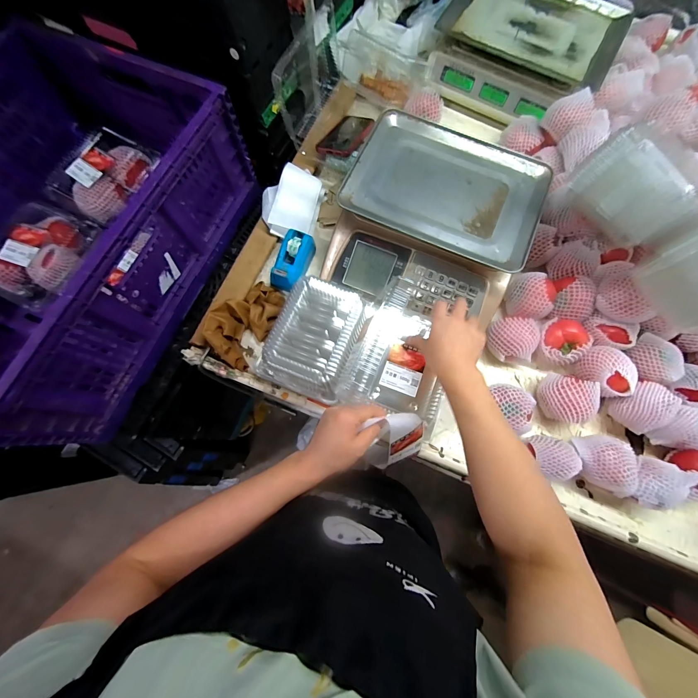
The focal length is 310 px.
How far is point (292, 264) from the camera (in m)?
0.565
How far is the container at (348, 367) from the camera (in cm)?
50.7
